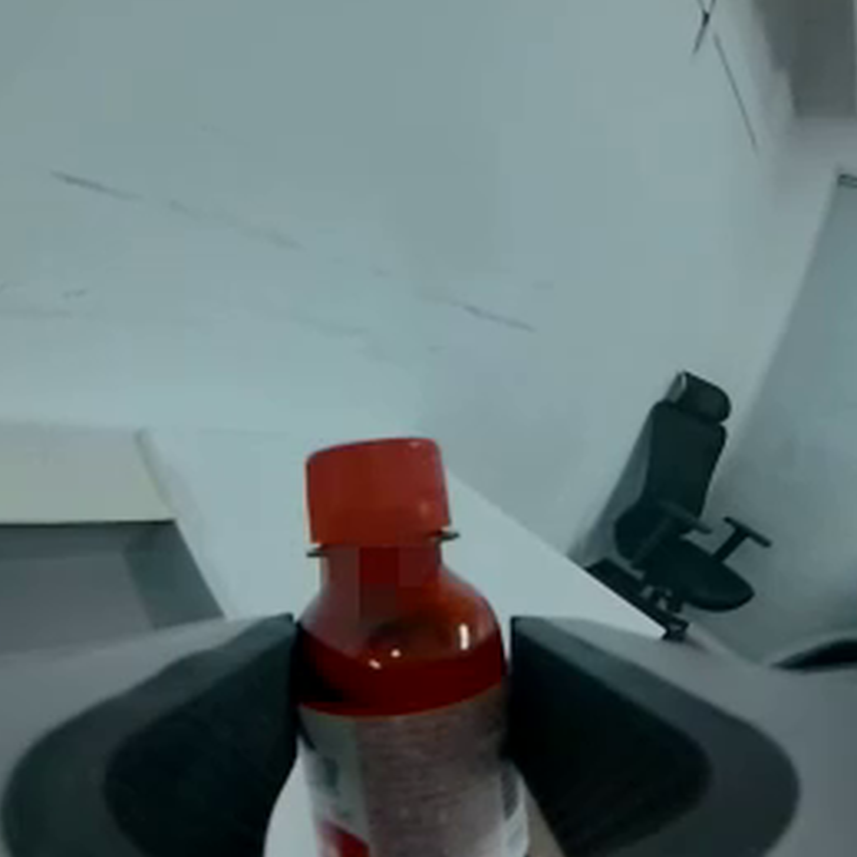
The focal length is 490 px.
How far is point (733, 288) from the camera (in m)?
2.05
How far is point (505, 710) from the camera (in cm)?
8.4
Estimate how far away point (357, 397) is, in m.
0.85
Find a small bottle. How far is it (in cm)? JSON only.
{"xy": [413, 746], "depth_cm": 7.3}
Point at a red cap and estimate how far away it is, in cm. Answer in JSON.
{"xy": [370, 496], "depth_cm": 8.7}
